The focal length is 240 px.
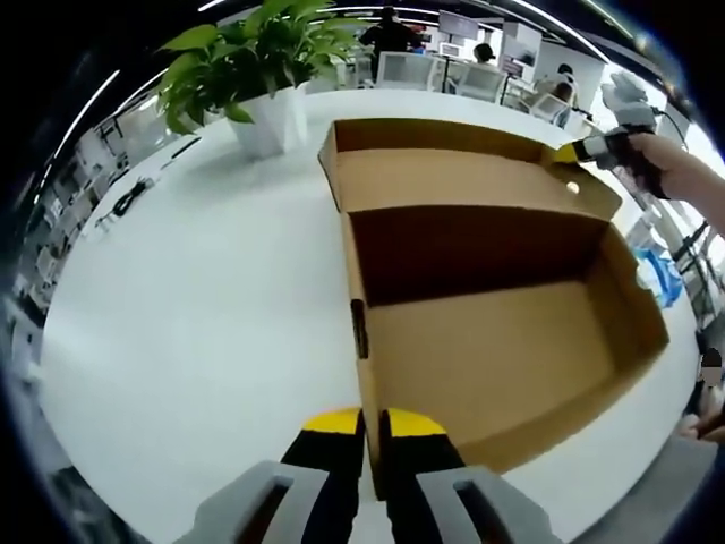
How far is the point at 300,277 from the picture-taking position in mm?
226

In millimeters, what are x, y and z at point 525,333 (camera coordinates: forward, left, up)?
(175, -130, -35)

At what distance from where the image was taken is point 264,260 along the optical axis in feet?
0.779

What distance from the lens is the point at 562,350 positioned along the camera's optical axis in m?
0.165

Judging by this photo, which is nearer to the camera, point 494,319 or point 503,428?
point 503,428

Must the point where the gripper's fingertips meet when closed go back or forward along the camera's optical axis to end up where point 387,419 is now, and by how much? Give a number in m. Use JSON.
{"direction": "back", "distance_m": 0.030}

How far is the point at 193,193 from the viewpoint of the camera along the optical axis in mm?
322

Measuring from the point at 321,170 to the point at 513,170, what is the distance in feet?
0.875

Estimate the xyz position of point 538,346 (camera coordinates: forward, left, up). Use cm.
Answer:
(16.9, -14.3, -4.6)

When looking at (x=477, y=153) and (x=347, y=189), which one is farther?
(x=477, y=153)

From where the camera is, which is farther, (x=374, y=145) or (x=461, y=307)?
(x=374, y=145)

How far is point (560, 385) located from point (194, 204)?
0.548 metres

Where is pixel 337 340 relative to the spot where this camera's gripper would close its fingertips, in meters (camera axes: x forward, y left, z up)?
(0.071, 0.029, 0.011)

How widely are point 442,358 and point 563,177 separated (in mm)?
296

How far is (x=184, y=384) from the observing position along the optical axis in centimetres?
16.7

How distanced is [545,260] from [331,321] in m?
0.216

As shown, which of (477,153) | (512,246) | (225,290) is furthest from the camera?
(477,153)

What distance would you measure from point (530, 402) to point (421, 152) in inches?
10.63

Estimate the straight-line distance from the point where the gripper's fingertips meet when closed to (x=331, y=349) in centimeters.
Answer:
7.5

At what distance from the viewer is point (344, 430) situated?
8.3 cm

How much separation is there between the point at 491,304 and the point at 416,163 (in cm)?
14.4

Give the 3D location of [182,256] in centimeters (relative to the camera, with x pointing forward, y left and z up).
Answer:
(24.6, 26.1, 5.1)

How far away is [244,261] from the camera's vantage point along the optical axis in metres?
0.238

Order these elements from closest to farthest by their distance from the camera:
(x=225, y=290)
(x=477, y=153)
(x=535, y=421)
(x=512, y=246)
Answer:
1. (x=535, y=421)
2. (x=512, y=246)
3. (x=225, y=290)
4. (x=477, y=153)

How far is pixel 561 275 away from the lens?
0.685 ft

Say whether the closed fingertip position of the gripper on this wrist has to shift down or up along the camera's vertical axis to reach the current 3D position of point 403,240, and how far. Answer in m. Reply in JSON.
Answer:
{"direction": "up", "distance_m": 0.085}

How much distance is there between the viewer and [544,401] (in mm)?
142
